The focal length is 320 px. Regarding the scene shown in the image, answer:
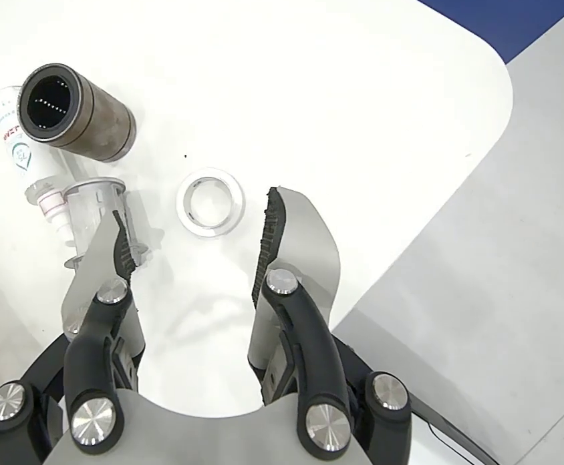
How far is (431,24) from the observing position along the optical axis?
0.216m

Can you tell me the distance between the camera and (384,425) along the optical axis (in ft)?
0.241

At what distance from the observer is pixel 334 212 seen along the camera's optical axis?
0.226 metres

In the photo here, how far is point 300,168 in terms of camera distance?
227 mm

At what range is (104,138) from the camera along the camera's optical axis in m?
0.200

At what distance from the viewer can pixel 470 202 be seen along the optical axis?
0.840 metres

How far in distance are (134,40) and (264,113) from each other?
12.8 centimetres

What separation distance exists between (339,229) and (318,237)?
128 mm

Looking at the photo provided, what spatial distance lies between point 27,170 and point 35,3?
17.8cm

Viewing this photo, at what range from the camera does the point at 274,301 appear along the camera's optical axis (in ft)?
0.281

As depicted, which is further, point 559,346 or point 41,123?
point 559,346

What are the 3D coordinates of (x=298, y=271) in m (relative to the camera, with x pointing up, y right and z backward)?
(-0.012, 0.004, -0.096)

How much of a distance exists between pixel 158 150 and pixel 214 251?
0.299 feet

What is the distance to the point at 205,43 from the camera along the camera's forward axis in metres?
0.228

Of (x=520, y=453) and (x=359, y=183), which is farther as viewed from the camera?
(x=520, y=453)

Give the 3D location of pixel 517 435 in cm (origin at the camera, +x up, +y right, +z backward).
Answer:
(-48.1, 55.5, -83.5)

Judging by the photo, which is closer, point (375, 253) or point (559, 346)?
point (375, 253)

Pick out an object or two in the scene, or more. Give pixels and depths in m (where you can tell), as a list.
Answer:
- dark cylinder (77, 111): 0.167 m
- counter (280, 31): 0.224 m
- metal ring (210, 207)
